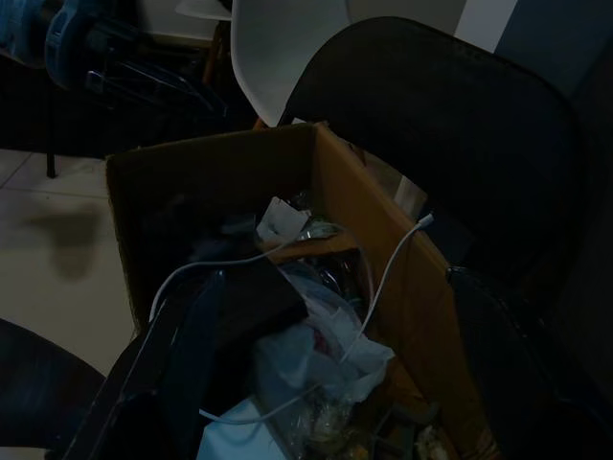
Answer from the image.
Is the spot at 519,50 more than 27 centimetres from where the picture was taken? True or false? -> true
Compared with the spot at 369,295, is the spot at 169,330 farther from the camera? True or false? -> false
Would you say the spot at 318,330 sits under 70 centimetres away from the camera? True or false? -> true
